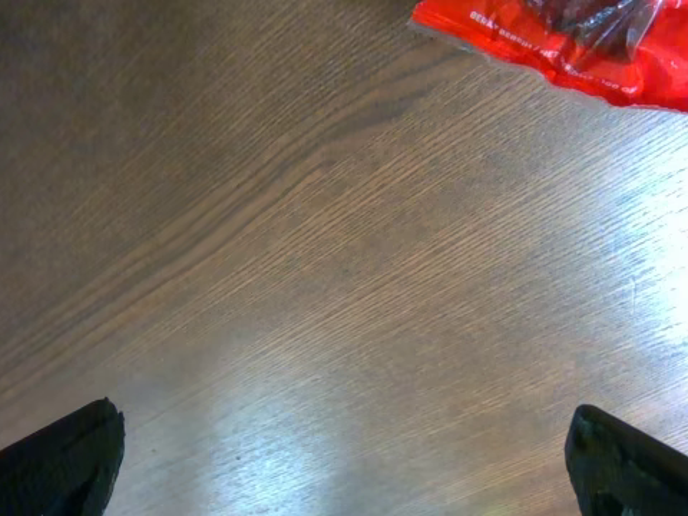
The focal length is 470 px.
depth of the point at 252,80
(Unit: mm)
Around 237 millimeters.
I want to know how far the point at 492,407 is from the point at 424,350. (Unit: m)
Around 0.059 meters.
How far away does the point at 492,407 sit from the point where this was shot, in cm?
Around 29.3 centimeters.
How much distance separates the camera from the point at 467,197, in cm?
Around 24.4 centimeters.
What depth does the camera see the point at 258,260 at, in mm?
Around 276 millimeters.
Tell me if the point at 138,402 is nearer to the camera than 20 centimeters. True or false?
False.
